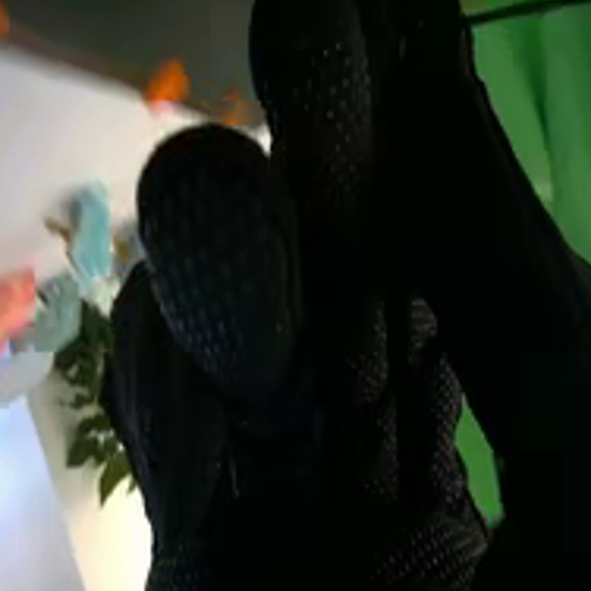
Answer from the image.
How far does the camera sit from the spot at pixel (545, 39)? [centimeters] approximately 120.6 centimeters
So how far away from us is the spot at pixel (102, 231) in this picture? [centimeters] approximately 19.7 centimeters
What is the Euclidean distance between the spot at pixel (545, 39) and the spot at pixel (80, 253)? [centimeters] approximately 151.0 centimeters
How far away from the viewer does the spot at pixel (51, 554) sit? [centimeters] approximately 271.1 centimeters
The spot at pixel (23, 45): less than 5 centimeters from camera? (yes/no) no
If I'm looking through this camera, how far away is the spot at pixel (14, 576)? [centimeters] approximately 273.2 centimeters
